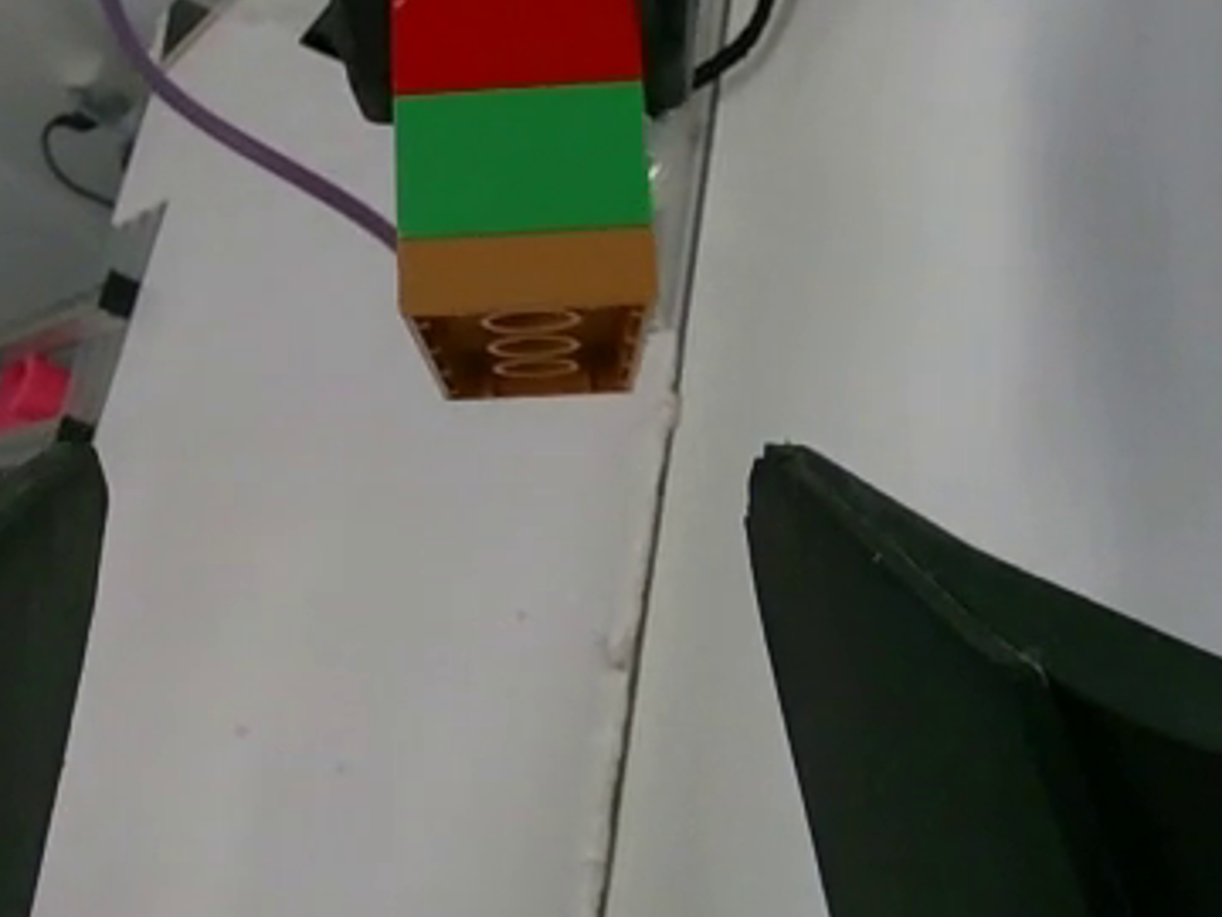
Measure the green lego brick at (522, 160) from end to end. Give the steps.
Real span ≈ 3.1 cm
Opposite edges: (398, 169), (645, 152)
Apparent span = √((645 - 398)² + (169 - 152)²) = 248 px
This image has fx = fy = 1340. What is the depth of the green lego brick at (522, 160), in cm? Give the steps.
Distance = focal length × real span / apparent span = 1340 × 3.1 / 248 = 16.8 cm
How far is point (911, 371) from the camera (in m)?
0.425
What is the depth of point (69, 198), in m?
1.569
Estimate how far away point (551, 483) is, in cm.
52.7
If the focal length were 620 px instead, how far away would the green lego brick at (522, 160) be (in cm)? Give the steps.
Distance = focal length × real span / apparent span = 620 × 3.1 / 248 = 7.8 cm
